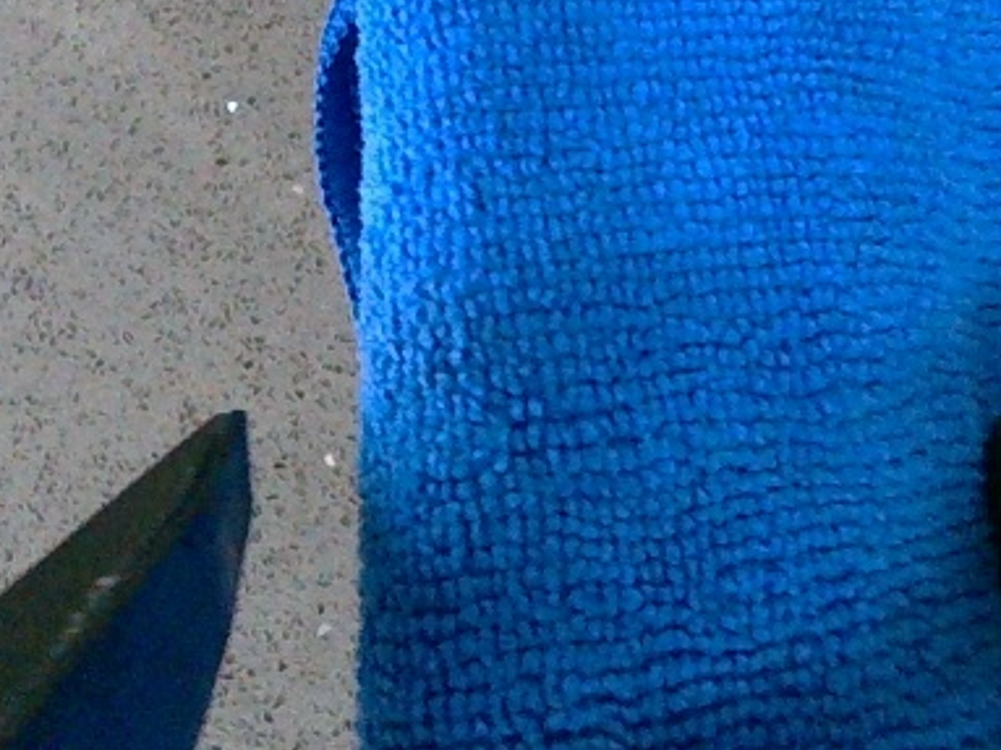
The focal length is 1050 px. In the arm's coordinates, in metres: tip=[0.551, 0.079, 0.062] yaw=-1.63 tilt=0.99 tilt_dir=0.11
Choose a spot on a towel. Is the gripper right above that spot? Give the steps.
Towel: pixel (772, 278)
Going straight down, the gripper lands at: (597, 456)
Gap right in the picture: about 0.017 m
Gap up in the picture: about 0.012 m
Picture right, in the arm's axes = (cos(yaw), sin(yaw)) = (cos(-1.63), sin(-1.63)) = (-0.059, -0.998)
Picture up, in the arm's axes = (-sin(yaw), cos(yaw)) = (0.998, -0.059)
Move = gap right * picture right + gap up * picture up = 0.017 * (-0.059, -0.998) + 0.012 * (0.998, -0.059) = (0.011, -0.018) m
New position = tip + move = (0.551, 0.079) + (0.011, -0.018) = (0.562, 0.061) m
Distance to move = sqrt(0.011^2 + (-0.018)^2) = 0.021 m
Lined up (within 0.02 m)? 0.021 >= 0.02, so no
